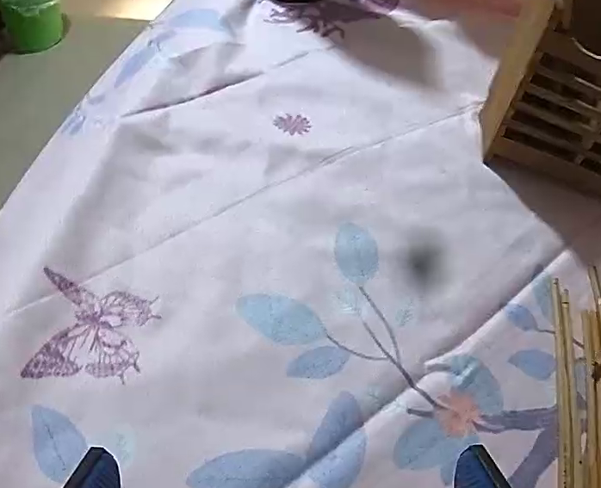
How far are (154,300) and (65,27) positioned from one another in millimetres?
1811

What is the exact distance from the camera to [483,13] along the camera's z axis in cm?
51.1

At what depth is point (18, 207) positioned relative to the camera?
294mm

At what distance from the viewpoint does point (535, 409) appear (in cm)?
26.6

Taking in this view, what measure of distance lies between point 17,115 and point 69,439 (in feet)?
4.810

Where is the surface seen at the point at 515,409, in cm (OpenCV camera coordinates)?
(11.9, 8.8, 26.4)

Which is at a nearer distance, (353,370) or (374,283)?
(353,370)

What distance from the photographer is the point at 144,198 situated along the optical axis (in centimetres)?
30.6

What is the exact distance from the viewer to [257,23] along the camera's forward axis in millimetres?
446

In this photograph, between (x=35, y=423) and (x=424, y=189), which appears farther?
(x=424, y=189)

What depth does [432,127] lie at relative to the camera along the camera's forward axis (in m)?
0.391

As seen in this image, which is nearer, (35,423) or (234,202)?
(35,423)

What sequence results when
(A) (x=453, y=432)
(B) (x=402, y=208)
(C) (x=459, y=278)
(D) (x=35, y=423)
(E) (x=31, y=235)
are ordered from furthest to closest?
(B) (x=402, y=208) > (C) (x=459, y=278) > (E) (x=31, y=235) > (A) (x=453, y=432) > (D) (x=35, y=423)

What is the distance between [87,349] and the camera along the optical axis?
24.7cm

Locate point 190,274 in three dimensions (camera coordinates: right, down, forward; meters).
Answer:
(-0.059, 0.016, 0.282)

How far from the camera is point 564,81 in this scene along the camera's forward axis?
1.015 feet

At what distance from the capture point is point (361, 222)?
0.323m

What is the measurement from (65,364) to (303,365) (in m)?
0.121

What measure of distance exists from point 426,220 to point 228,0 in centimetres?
28.1

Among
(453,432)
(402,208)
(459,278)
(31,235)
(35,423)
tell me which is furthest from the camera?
(402,208)

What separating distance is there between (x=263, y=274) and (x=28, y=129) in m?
1.360

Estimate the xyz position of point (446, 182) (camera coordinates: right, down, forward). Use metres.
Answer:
(0.101, -0.045, 0.358)

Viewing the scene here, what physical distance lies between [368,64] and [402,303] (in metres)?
0.231
